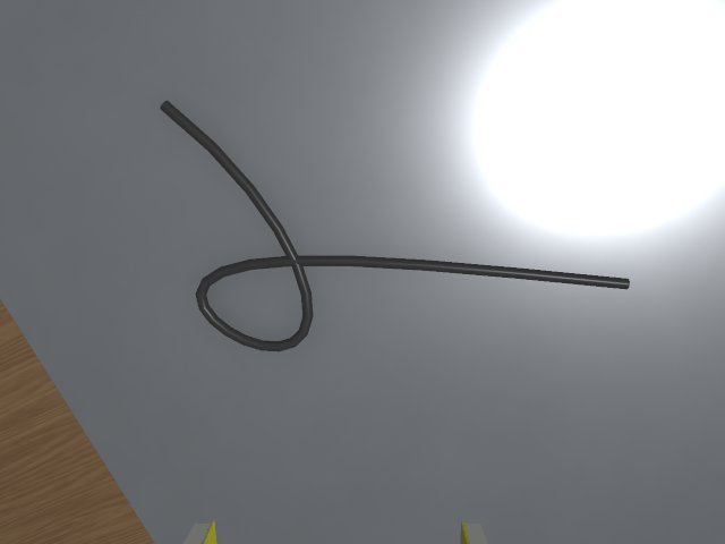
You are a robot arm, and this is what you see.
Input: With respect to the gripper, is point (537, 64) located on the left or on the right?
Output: right
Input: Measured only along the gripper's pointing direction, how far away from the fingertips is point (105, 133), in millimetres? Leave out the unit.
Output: 212
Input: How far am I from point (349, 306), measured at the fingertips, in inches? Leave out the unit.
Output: 8.4
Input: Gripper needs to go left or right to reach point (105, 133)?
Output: left
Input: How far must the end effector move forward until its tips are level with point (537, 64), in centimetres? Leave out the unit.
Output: 21.5
